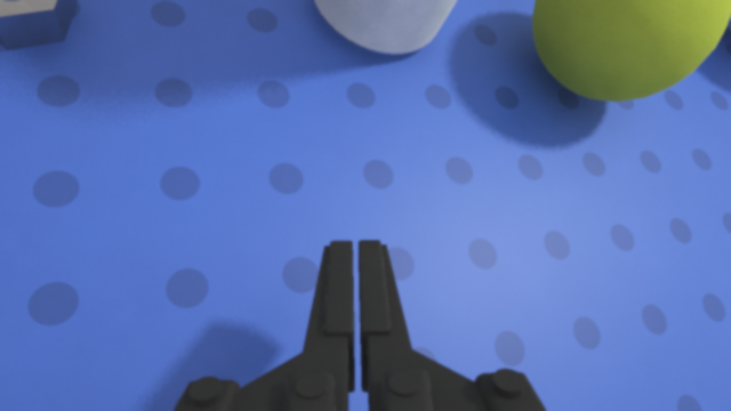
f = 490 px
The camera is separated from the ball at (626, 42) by 0.164 m.
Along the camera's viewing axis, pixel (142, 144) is 0.145 m out.
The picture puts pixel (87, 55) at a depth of 0.151 m.
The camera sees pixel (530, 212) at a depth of 0.180 m.
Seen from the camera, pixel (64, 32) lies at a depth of 0.149 m.
